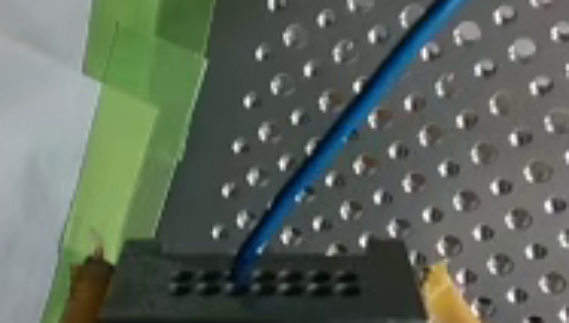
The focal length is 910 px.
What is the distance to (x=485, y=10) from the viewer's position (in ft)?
1.064

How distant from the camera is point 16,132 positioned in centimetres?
39.8

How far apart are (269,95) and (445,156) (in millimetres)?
71

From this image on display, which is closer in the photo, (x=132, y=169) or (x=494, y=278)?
(x=494, y=278)

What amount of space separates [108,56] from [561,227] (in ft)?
0.618

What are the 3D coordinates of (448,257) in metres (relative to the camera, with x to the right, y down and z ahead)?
(0.064, 0.037, 0.360)

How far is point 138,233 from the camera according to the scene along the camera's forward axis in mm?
394

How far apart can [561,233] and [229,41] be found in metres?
0.144

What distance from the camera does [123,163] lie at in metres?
0.385

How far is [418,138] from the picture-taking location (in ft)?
1.136

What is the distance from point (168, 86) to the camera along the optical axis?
36.7 centimetres

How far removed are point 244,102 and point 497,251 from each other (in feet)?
0.371

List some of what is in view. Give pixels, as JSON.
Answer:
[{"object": "black connector", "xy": [260, 303]}, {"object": "blue cable", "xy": [424, 22]}]

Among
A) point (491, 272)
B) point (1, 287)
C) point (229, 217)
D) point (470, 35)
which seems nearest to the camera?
point (470, 35)

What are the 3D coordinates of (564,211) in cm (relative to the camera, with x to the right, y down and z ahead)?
(10.3, 1.8, 34.1)

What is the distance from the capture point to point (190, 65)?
36.2 cm

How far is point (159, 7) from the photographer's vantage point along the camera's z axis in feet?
1.171

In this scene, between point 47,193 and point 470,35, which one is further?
point 47,193
